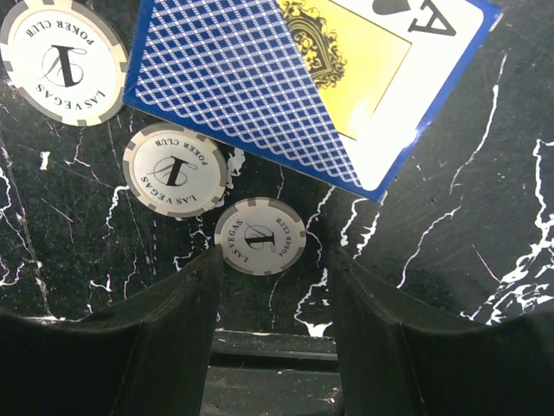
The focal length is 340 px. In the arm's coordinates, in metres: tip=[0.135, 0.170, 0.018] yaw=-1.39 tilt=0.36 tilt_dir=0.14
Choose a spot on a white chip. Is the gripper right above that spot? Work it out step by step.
White chip: at (260, 237)
Going straight down, the gripper lands at: (273, 248)
Offset right in the picture: about -0.006 m
Offset up in the picture: about 0.006 m
Picture right, in the arm's axes = (cos(yaw), sin(yaw)) = (cos(-1.39), sin(-1.39)) = (0.180, -0.984)
Picture up, in the arm's axes = (-sin(yaw), cos(yaw)) = (0.984, 0.180)
Move = offset right * picture right + offset up * picture up = -0.006 * (0.180, -0.984) + 0.006 * (0.984, 0.180) = (0.005, 0.007) m
Target = tip + move = (0.135, 0.170) + (0.005, 0.007) = (0.140, 0.177) m
Distance to move = sqrt(0.005^2 + 0.007^2) = 0.009 m
Lined up (within 0.02 m)? 0.009 < 0.02, so yes
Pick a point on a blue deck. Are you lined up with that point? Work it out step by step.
Blue deck: at (286, 78)
Going straight down, the gripper lands at: (273, 248)
Offset right in the picture: about 0.004 m
Offset up in the picture: about 0.076 m
Picture right, in the arm's axes = (cos(yaw), sin(yaw)) = (cos(-1.39), sin(-1.39)) = (0.180, -0.984)
Picture up, in the arm's axes = (-sin(yaw), cos(yaw)) = (0.984, 0.180)
Move = offset right * picture right + offset up * picture up = 0.004 * (0.180, -0.984) + 0.076 * (0.984, 0.180) = (0.076, 0.010) m
Target = tip + move = (0.135, 0.170) + (0.076, 0.010) = (0.211, 0.180) m
Distance to move = sqrt(0.076^2 + 0.010^2) = 0.077 m
Lined up (within 0.02 m)? 0.077 >= 0.02, so no
